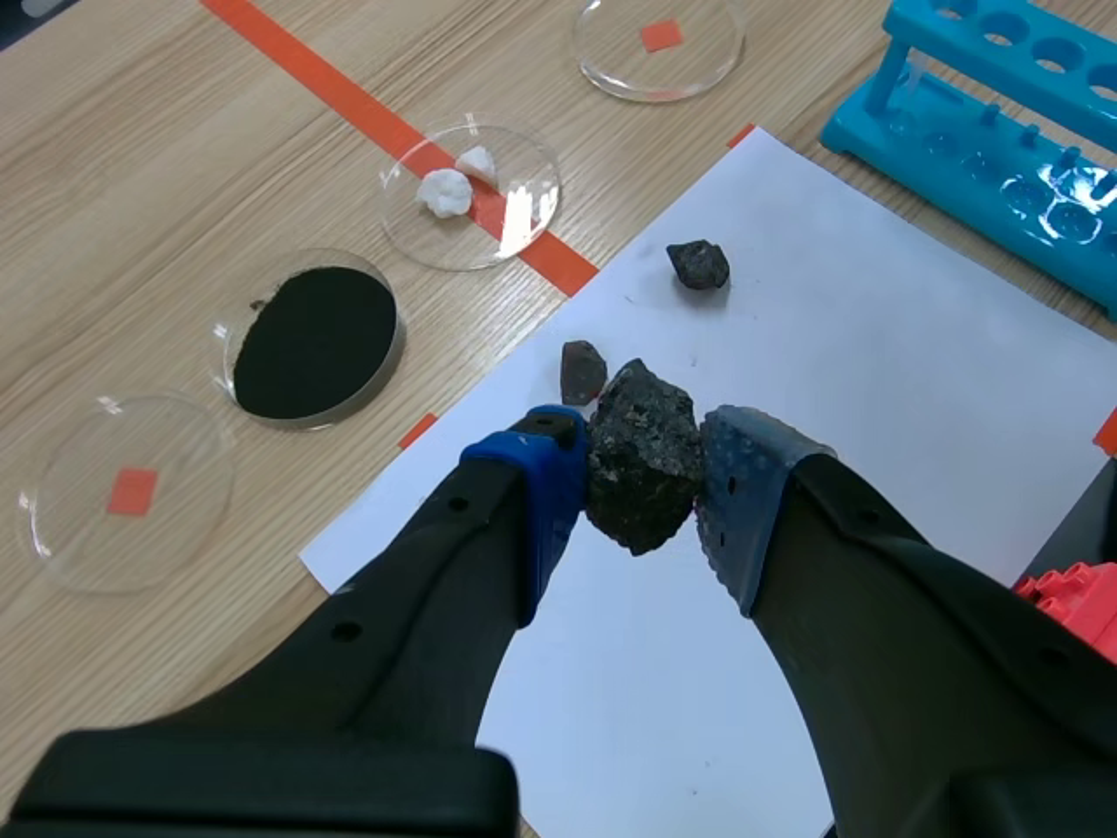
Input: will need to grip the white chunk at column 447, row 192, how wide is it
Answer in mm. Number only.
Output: 26
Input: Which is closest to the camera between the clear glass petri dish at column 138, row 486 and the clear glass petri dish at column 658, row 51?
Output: clear glass petri dish at column 138, row 486
